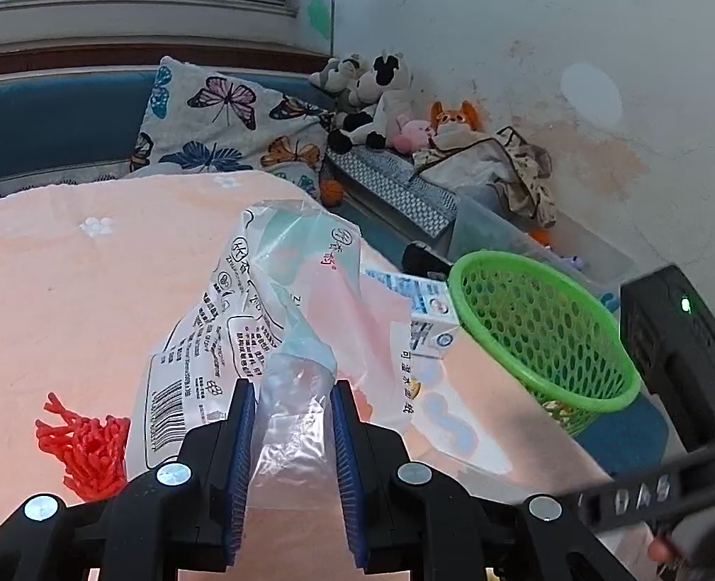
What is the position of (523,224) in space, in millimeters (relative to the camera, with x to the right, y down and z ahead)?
(462, -176, 1136)

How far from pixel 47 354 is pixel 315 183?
1.11m

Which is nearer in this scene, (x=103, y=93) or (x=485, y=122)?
(x=103, y=93)

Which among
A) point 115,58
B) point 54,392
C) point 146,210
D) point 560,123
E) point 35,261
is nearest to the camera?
point 54,392

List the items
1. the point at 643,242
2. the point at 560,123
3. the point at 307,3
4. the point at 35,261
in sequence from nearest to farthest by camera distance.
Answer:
the point at 35,261, the point at 643,242, the point at 560,123, the point at 307,3

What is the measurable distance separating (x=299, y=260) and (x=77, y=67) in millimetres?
1456

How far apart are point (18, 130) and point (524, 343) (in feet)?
4.25

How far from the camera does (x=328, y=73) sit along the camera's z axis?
1.39 meters

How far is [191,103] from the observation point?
3.521 ft

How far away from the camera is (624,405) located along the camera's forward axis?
1.240 feet

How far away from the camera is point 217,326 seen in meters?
0.14

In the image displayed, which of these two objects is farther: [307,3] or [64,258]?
[307,3]

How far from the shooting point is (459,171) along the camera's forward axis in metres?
1.16

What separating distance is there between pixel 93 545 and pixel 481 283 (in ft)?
1.82

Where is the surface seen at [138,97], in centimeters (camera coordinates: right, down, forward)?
(-60.3, -55.4, 103.5)

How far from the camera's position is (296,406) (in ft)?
0.35

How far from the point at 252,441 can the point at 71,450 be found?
12.0cm

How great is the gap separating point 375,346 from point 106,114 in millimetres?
1221

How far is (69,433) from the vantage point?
16.5cm

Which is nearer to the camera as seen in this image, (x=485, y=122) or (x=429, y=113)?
(x=485, y=122)

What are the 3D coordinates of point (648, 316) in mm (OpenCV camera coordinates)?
(127, 11, 158)

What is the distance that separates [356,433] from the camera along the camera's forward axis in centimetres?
9.5

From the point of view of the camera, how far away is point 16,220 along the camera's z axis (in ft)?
1.23
